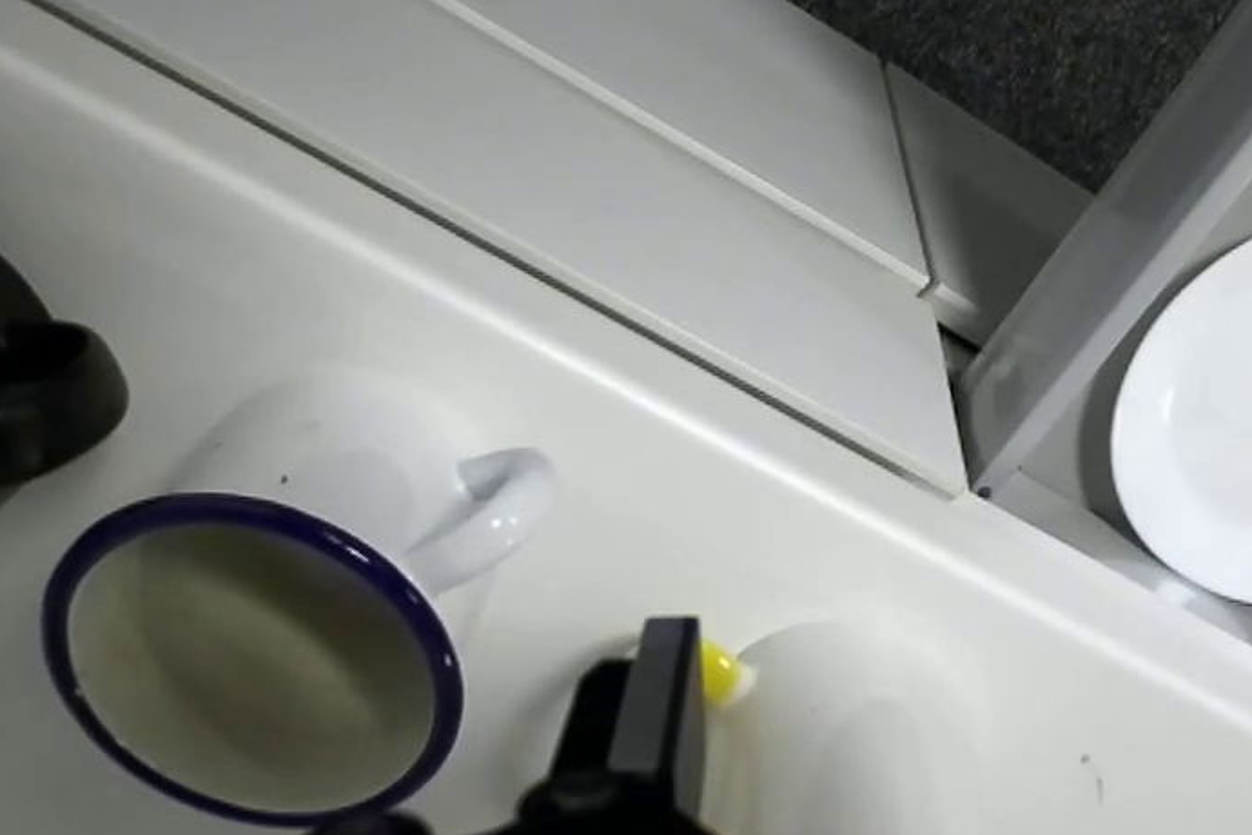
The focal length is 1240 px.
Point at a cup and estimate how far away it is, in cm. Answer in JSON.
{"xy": [267, 594], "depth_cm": 34.9}
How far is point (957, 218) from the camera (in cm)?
70.1
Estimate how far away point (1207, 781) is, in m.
0.392
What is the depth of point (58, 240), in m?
0.309
